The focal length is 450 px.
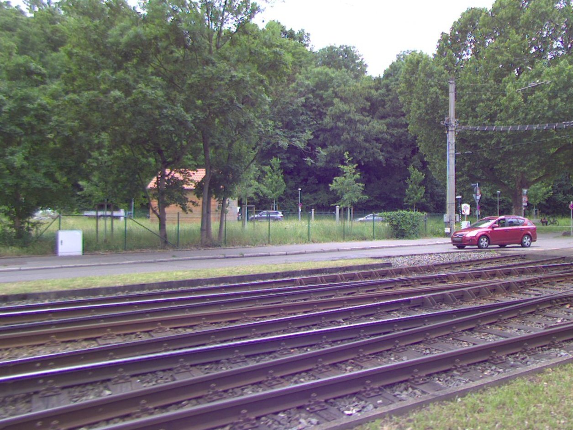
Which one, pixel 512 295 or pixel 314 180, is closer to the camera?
pixel 512 295

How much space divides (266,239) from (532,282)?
1524 centimetres

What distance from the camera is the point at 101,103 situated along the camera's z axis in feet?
55.8

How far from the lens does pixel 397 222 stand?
93.5ft

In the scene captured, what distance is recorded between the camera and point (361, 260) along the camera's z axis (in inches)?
507

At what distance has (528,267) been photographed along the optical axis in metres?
12.1

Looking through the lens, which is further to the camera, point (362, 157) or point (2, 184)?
point (362, 157)

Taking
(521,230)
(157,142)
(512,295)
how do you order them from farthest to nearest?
(521,230), (157,142), (512,295)

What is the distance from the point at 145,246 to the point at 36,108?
21.5 feet

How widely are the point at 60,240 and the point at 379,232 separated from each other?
57.5 ft

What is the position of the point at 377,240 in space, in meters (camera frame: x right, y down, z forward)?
(5.05, 1.35, 24.52)

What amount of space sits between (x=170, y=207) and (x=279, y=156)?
21.5 m

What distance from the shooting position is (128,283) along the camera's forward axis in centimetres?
921

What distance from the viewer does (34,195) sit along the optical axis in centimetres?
2038

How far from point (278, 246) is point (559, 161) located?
108 ft

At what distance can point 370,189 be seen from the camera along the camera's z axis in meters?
61.7

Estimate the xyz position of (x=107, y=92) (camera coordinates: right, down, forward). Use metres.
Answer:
(-6.17, -4.10, 16.26)

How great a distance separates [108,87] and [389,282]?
46.7ft

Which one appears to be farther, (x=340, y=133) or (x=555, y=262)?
(x=340, y=133)

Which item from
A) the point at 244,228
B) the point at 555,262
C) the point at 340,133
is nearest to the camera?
the point at 555,262

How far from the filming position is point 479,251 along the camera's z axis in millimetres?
16526

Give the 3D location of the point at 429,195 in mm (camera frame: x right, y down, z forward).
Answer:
(20945, -2717, 63756)

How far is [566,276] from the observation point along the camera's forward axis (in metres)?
10.6
